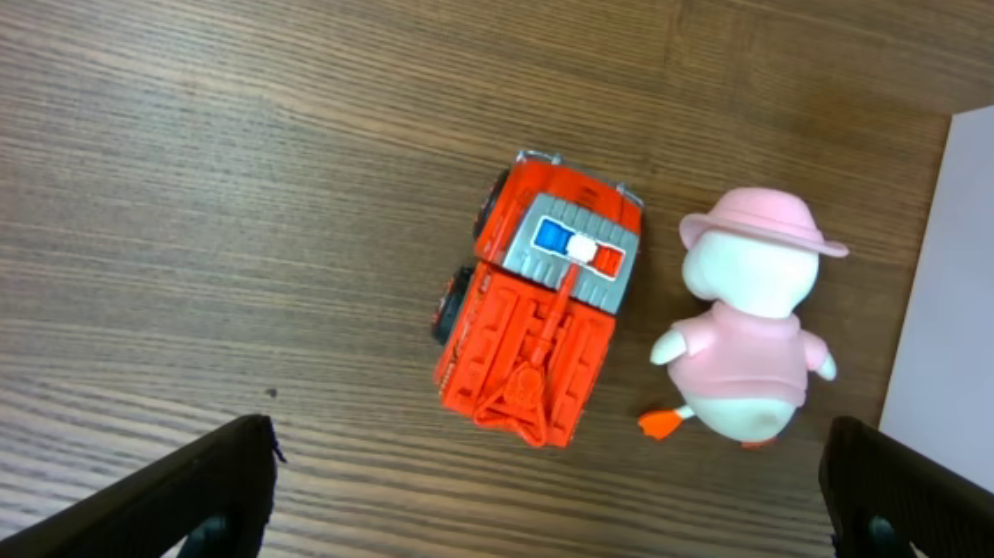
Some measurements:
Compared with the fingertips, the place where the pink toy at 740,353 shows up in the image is higher.
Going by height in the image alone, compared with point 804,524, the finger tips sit higher.
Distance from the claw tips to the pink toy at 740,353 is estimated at 145 mm.
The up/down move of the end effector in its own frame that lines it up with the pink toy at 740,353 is 63 mm down.
